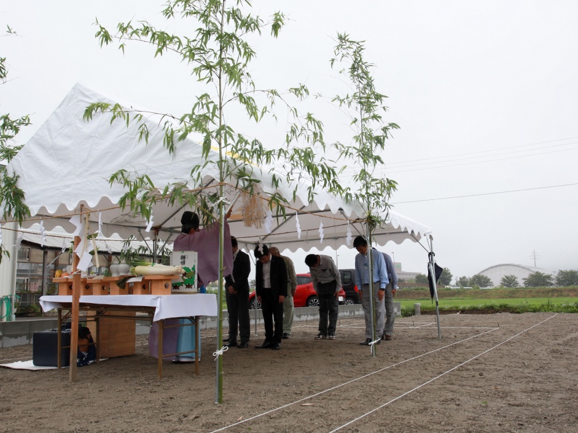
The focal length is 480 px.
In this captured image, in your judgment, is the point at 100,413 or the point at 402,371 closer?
the point at 100,413

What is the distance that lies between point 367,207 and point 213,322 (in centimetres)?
660

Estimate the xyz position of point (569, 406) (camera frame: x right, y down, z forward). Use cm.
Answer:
(205, 139, 341)

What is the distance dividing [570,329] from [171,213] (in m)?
7.88

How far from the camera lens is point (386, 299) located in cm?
756

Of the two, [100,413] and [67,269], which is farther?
[67,269]

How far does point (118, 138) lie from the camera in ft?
16.1

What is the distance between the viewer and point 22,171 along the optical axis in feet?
17.9

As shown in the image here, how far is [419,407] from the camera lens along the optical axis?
11.6 feet

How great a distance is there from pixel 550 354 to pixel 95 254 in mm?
5601

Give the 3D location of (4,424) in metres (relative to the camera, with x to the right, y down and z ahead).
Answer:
(-1.96, 1.44, 3.38)

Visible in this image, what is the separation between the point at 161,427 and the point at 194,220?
277 cm

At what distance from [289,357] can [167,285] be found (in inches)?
86.4

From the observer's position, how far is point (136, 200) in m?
3.68

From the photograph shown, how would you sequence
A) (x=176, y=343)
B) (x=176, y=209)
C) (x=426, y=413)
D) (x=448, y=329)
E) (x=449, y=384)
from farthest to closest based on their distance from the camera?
(x=448, y=329), (x=176, y=209), (x=176, y=343), (x=449, y=384), (x=426, y=413)

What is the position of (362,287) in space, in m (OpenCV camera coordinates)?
(1.08, 1.06, 7.08)

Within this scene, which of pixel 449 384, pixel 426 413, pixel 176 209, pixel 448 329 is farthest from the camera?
pixel 448 329

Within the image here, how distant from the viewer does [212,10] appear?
4.15 meters

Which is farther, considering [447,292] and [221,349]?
[447,292]

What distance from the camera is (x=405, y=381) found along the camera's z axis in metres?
4.51

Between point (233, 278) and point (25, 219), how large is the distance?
2.72 m

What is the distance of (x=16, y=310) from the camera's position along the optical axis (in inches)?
532

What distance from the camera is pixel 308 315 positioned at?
13482 millimetres
